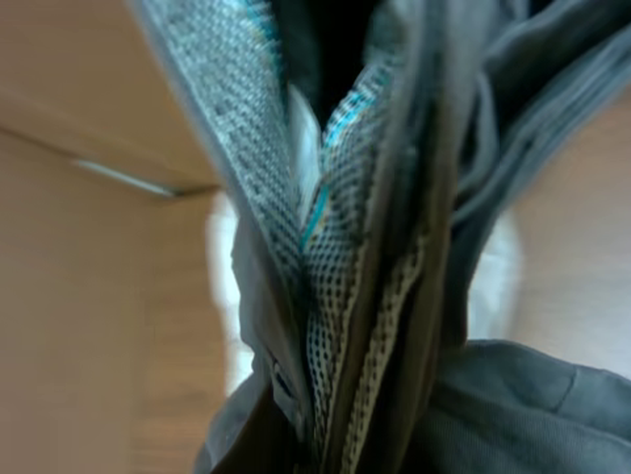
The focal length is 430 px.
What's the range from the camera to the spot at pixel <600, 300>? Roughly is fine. 0.36 m
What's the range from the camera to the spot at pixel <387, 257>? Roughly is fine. 0.08 m
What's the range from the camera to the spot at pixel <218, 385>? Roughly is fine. 0.50 m
